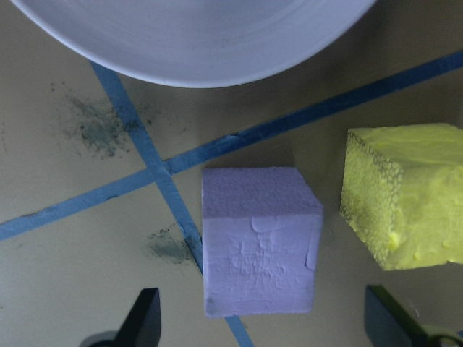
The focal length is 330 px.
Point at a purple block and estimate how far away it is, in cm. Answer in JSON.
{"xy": [257, 242], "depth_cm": 15.6}
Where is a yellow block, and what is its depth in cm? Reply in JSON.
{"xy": [409, 195], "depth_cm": 15.4}
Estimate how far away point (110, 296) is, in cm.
23.8
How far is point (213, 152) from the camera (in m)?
0.200
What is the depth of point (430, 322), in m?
0.279
